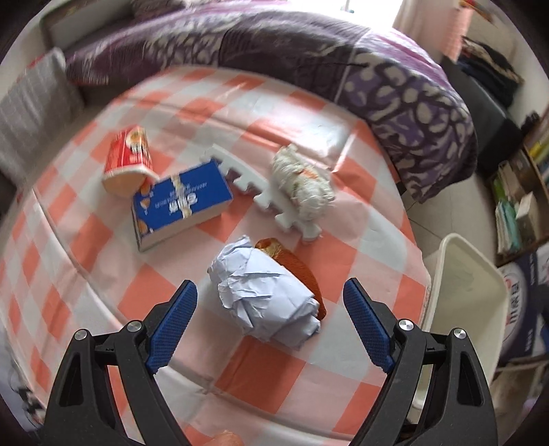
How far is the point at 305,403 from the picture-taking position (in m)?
0.129

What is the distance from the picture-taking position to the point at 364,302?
9.0cm

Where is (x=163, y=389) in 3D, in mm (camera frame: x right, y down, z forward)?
(-93, 141, 125)

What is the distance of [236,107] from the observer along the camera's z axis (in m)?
0.256

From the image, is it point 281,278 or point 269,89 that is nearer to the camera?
point 281,278

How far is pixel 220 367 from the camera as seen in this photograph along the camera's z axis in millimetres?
140

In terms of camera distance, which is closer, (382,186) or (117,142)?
(117,142)

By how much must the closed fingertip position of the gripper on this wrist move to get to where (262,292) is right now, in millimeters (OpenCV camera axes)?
(-4, 4, -10)

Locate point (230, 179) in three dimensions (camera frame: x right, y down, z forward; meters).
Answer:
(-0.039, -0.047, 0.203)

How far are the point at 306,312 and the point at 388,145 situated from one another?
0.360 meters

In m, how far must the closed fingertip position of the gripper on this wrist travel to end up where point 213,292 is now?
0.063

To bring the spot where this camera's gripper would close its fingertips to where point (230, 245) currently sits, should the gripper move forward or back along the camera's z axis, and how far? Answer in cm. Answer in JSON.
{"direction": "forward", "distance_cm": 2.7}

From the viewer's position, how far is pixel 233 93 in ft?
0.908

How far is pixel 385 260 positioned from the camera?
186 mm

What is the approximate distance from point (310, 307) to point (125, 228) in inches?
7.62

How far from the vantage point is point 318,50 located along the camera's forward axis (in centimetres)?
26.9

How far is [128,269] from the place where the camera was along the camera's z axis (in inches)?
6.60

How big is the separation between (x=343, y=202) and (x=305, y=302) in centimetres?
12.0

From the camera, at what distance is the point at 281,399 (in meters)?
0.130

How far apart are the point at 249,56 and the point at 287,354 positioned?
18.41 inches

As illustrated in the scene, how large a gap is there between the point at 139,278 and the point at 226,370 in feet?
0.370

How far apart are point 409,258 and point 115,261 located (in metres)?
0.306

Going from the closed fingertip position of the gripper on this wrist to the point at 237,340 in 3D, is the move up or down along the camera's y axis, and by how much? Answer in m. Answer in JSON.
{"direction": "down", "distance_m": 0.056}

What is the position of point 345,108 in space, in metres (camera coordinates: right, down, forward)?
(0.133, -0.209, 0.315)

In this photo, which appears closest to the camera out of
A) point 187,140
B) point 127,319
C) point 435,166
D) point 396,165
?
point 127,319

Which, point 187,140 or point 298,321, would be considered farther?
point 187,140

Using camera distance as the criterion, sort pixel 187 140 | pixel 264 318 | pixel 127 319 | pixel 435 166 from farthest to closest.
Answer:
pixel 435 166, pixel 187 140, pixel 127 319, pixel 264 318
